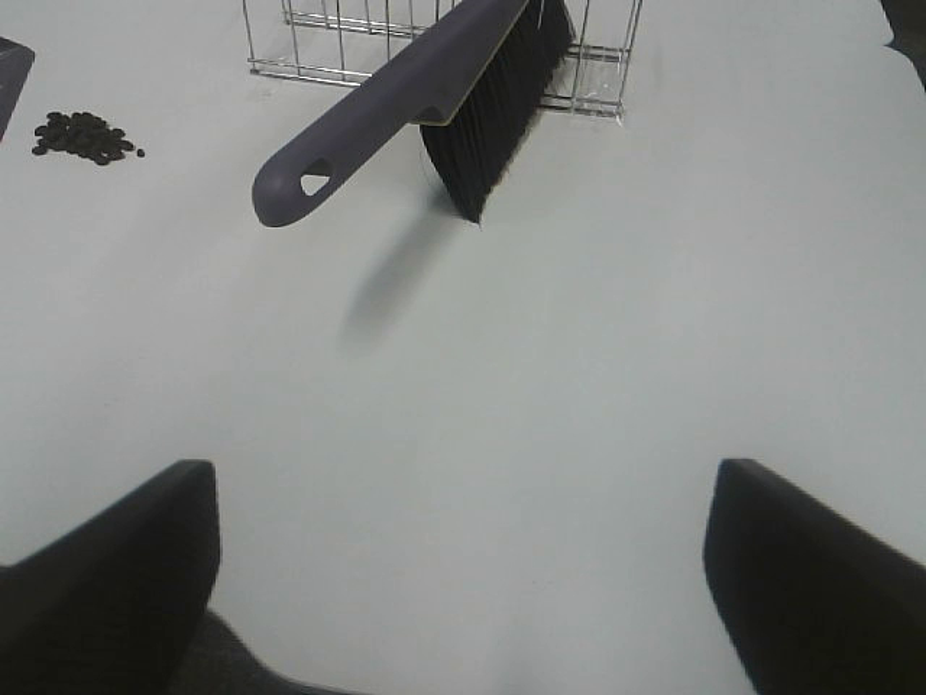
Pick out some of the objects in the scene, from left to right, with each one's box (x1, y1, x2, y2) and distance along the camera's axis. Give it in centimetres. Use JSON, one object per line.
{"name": "dark gray dustpan", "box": [0, 38, 35, 140], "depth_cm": 57.9}
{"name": "black bean pile", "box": [32, 111, 145, 165], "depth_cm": 52.7}
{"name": "white wire basket", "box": [242, 0, 642, 122], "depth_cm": 62.2}
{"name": "dark gray dustpan", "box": [252, 0, 527, 227], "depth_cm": 41.3}
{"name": "dark gray brush", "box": [253, 0, 572, 227], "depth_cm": 48.2}
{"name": "dark gray brush", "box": [421, 0, 573, 223], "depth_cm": 48.0}

